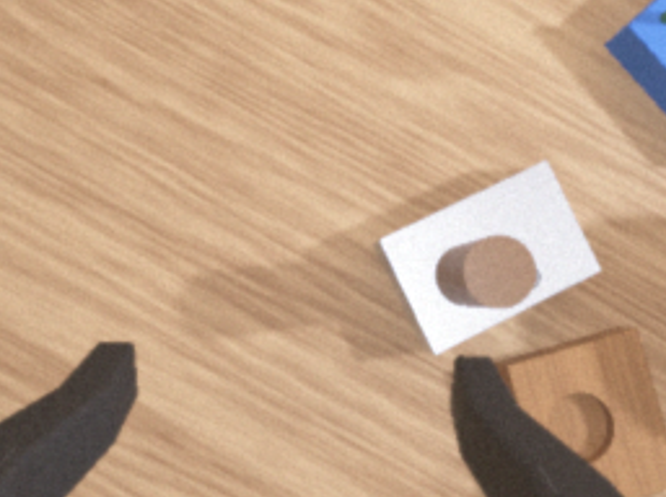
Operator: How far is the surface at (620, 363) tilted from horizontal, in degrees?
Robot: 0°
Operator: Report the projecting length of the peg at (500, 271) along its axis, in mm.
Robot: 45 mm
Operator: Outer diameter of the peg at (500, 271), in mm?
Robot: 24 mm
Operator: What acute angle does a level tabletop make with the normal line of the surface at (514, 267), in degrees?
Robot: 90°
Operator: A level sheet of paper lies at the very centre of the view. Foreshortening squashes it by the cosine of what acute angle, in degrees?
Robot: 6°
